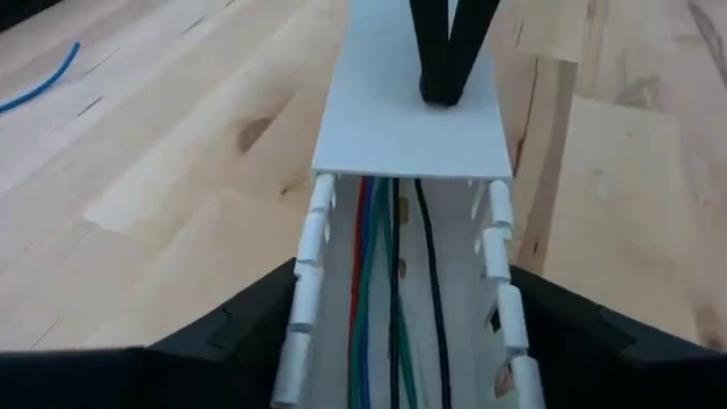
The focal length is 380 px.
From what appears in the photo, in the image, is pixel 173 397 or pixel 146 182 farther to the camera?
pixel 146 182

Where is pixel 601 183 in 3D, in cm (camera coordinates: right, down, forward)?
(9.5, -0.8, 14.8)

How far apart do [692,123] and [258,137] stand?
19.7cm

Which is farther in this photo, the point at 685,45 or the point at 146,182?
the point at 685,45

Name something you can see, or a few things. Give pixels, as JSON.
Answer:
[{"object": "cables", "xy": [394, 290]}, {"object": "blue wire", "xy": [43, 87]}]

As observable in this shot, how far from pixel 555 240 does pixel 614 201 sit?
0.033m

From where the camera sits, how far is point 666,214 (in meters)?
0.138

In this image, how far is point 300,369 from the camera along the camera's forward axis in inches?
2.92

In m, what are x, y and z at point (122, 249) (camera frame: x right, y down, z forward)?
(-0.091, 0.017, 0.140)

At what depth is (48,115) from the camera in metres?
0.192

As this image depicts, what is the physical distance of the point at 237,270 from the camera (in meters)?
0.133

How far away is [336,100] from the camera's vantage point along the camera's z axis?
0.363 feet

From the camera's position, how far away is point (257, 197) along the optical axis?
153 mm

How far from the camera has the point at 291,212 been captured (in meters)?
0.147

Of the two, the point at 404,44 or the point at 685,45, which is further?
the point at 685,45

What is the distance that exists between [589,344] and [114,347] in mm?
132

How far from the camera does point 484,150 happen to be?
9.9 centimetres

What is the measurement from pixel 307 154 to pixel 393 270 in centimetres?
7.0
